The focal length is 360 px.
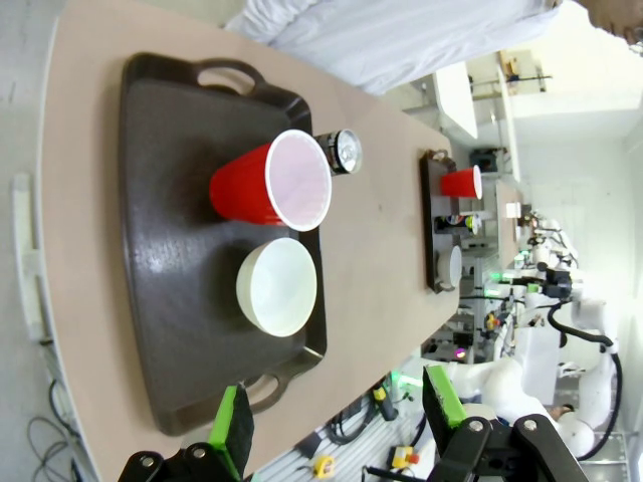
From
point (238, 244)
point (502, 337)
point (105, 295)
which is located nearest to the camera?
point (105, 295)

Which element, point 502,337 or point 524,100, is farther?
point 524,100

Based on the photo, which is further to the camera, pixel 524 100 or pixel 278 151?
pixel 524 100

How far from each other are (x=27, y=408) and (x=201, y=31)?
115.1 cm

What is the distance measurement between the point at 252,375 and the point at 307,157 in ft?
0.93

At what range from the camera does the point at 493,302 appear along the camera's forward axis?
2.50 metres

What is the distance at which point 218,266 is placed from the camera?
0.42 meters

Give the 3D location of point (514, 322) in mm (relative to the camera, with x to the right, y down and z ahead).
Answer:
(1681, 617, 2688)

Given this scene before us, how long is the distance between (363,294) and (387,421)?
53.3 cm

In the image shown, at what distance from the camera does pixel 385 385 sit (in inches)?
37.65

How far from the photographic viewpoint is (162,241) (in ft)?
1.19

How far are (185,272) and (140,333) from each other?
0.284 feet

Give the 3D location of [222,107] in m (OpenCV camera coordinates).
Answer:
(-0.114, -0.177, 0.424)

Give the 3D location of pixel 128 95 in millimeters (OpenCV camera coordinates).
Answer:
(-189, -156, 316)

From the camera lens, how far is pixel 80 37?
266 mm

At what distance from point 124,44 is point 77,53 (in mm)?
57

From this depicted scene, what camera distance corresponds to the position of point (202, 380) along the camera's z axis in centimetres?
39.7

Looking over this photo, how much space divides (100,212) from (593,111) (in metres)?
4.68

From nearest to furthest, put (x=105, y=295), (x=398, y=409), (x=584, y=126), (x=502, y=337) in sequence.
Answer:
1. (x=105, y=295)
2. (x=398, y=409)
3. (x=502, y=337)
4. (x=584, y=126)

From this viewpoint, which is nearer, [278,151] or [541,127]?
[278,151]

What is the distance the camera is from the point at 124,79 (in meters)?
0.30

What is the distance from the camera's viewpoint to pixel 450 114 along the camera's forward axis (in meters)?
1.32

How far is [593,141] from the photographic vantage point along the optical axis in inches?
159.03
